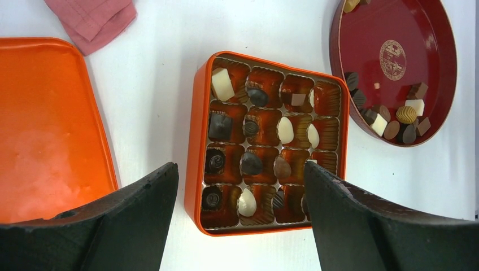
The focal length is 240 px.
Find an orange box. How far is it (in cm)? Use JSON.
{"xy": [319, 113], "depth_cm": 31.9}
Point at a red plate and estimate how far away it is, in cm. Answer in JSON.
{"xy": [388, 25], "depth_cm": 41.6}
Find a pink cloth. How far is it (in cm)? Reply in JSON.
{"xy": [95, 20], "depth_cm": 23.3}
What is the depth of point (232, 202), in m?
0.27
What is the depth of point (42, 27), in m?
0.23
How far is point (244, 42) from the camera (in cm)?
31.0
